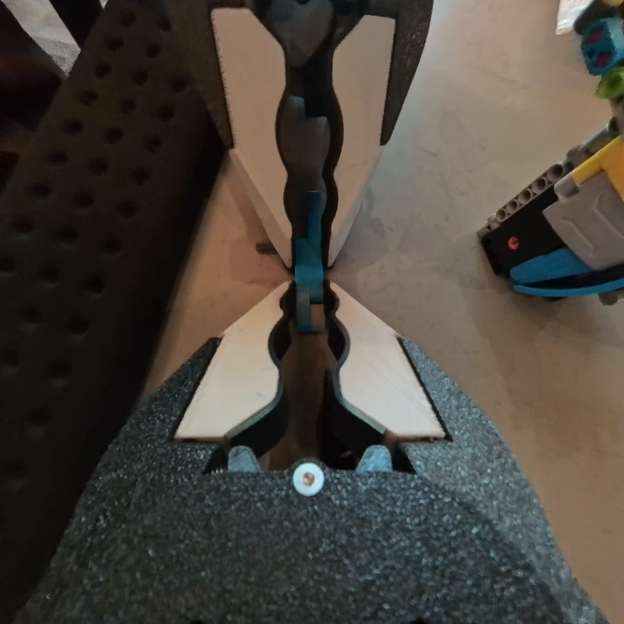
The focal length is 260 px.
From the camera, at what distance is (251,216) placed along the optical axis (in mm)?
164

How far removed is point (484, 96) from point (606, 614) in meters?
0.306

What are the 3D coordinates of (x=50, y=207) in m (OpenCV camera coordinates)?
(-0.139, -0.056, 0.139)

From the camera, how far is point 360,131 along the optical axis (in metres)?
0.115

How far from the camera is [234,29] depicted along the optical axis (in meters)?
0.092

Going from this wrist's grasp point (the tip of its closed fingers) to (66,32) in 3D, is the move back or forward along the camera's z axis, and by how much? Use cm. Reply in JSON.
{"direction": "forward", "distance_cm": 91.9}

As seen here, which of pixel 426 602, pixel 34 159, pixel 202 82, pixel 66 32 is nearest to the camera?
pixel 426 602

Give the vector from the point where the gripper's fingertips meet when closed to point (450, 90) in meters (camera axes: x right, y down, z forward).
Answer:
(0.101, -0.145, 0.036)

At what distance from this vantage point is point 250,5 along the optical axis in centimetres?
9.6

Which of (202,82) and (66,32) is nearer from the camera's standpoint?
(202,82)

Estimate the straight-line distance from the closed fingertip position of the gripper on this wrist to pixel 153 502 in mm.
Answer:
119

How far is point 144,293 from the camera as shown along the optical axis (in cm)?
13.8

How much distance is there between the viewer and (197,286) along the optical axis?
0.154 meters

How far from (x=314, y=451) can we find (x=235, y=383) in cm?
8.3

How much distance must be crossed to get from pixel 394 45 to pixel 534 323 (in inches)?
6.22

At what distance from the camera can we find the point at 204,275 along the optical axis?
155mm

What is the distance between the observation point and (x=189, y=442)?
0.063 meters

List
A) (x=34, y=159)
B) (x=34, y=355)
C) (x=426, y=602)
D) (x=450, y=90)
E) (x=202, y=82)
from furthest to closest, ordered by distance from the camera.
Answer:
(x=450, y=90), (x=34, y=159), (x=34, y=355), (x=202, y=82), (x=426, y=602)

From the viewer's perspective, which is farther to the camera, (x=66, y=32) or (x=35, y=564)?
(x=66, y=32)

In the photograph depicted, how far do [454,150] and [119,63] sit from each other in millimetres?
219

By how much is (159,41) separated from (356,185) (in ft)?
0.538

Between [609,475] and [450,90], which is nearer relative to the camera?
[609,475]

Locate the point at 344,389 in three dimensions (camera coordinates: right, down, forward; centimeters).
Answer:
(0.9, 2.2, 7.5)

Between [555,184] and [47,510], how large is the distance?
0.841ft

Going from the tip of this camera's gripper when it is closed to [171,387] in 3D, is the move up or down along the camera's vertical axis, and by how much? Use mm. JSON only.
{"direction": "down", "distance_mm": 37}

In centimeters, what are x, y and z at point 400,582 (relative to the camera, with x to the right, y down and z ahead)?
(1.3, 4.1, 4.0)

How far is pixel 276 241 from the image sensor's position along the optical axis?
139 millimetres
